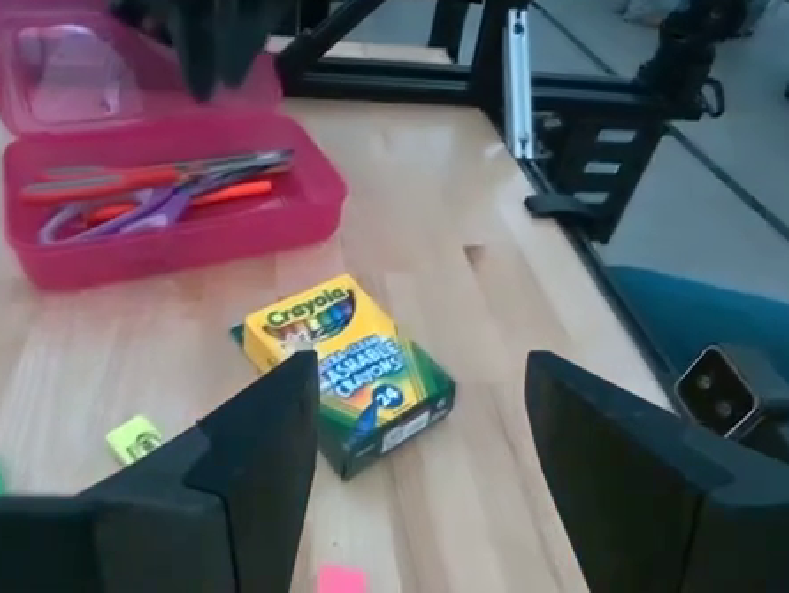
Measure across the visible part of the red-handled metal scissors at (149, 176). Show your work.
Real size ≈ 18.7 cm
Endpoints: (21, 190), (285, 163)
Size in the image = √((285 - 21)² + (190 - 163)²) = 265 px
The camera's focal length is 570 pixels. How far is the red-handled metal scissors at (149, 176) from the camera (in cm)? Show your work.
Distance from the camera = focal length × real size / size in the image = 570 × 18.7 / 265 = 40.2 cm
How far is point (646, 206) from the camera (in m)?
2.19
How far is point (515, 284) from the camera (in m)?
0.41
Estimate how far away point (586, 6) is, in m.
4.11
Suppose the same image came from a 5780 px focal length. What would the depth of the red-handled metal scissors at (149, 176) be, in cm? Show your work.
Distance from the camera = focal length × real size / size in the image = 5780 × 18.7 / 265 = 407.9 cm
